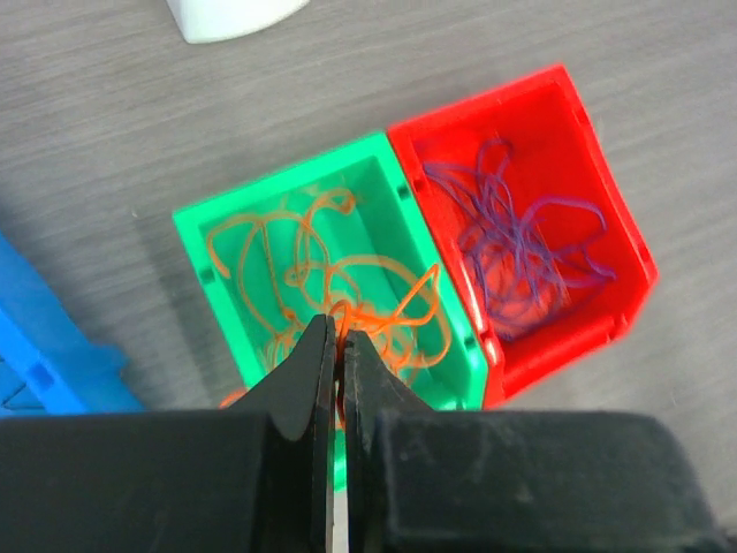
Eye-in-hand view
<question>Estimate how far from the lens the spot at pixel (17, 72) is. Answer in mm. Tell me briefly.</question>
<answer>304mm, roughly.</answer>
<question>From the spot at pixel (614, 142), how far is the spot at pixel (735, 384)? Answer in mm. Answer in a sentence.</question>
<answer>I get 212mm.</answer>
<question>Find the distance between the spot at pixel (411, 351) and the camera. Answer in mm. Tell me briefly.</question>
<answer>336mm from the camera.</answer>
